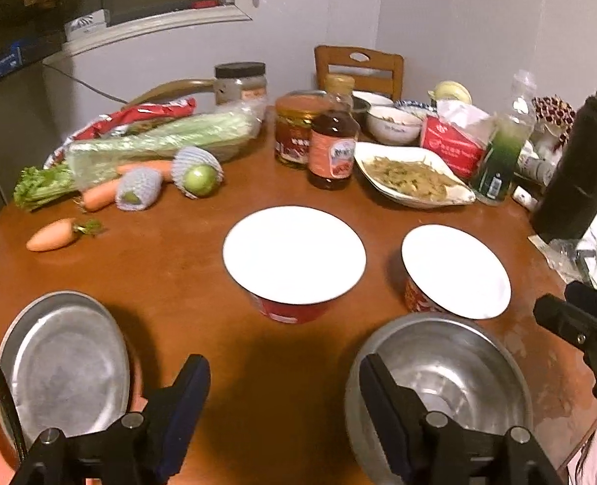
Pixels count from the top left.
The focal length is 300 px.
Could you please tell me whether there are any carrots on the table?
Yes, there are carrots on the table.
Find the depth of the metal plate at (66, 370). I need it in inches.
6.4
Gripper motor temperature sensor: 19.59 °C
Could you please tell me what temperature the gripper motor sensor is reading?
The gripper motor temperature sensor reads 19.59 °C.
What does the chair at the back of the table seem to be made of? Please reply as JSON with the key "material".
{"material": "wood"}
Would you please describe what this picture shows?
A brown table holds vegetables, jars and bottles, a plate of food and several bowls, with black gripper parts visible along the bottom edge.
